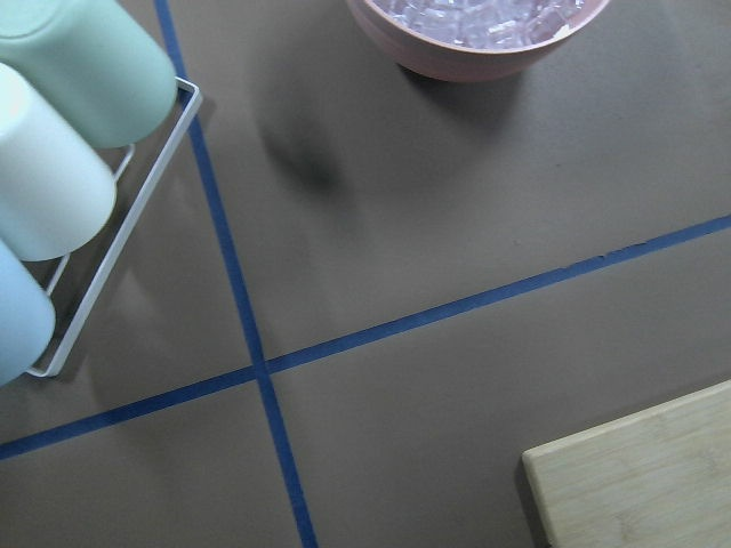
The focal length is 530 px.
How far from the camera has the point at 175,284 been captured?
374 mm

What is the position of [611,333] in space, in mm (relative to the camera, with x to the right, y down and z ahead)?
(180, 42, 389)

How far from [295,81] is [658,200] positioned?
0.295 m

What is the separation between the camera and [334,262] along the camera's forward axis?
0.385 meters

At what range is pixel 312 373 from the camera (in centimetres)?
36.9

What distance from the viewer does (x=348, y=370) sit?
0.371m

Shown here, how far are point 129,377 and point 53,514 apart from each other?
0.097 metres

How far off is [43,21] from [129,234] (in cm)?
16.2

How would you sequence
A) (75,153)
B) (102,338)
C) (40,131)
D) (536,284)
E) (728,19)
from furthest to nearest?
(728,19) → (536,284) → (102,338) → (75,153) → (40,131)

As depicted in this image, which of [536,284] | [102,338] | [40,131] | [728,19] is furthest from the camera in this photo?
[728,19]

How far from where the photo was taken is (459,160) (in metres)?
0.406

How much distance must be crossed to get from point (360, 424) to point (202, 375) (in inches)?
4.45

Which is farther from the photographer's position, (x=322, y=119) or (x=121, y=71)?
(x=322, y=119)

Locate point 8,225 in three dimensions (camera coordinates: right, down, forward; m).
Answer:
(-0.174, -0.025, 0.258)

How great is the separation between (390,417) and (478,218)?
0.522 feet

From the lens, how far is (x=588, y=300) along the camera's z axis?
0.393 m

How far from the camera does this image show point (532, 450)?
36.6 centimetres

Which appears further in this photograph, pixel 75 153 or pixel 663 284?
pixel 663 284

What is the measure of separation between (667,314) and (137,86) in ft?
1.271

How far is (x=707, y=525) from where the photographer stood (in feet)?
1.173

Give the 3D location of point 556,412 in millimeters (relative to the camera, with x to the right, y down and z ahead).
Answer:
(135, 96, 376)

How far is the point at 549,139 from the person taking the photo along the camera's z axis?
41.4cm
